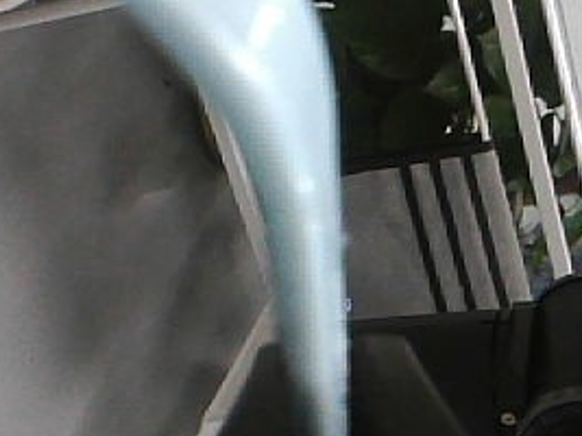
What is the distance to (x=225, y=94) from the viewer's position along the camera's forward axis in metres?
0.078

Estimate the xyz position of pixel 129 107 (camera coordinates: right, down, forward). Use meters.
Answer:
(-0.302, -0.207, 2.028)

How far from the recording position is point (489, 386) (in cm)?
43.1

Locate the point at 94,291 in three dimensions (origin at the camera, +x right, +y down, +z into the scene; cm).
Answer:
(-33.6, 12.4, 188.1)

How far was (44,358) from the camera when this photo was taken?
1739mm

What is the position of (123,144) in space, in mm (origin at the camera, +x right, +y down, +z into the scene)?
(-310, -136, 2002)

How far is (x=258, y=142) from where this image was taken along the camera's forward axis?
0.269ft

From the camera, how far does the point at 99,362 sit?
1882 millimetres

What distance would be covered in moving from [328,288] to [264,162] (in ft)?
0.045

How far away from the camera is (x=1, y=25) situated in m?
1.403

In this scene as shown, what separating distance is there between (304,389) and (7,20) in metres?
1.375

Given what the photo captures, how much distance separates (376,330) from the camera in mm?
452

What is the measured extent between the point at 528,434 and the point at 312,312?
0.351m

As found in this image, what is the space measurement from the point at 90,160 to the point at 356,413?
72.02 inches

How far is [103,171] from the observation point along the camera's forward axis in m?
1.929

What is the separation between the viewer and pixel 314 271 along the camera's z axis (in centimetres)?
8.9
